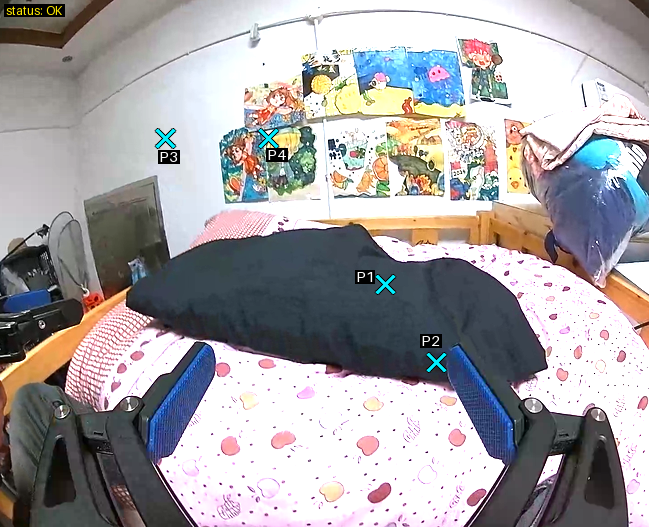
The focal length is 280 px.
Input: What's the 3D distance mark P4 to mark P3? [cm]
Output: 66.8
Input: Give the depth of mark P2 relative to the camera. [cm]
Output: 24.1
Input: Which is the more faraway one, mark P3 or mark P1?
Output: mark P3
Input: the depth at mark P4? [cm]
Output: 119.5
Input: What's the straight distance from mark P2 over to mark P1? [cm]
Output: 11.0
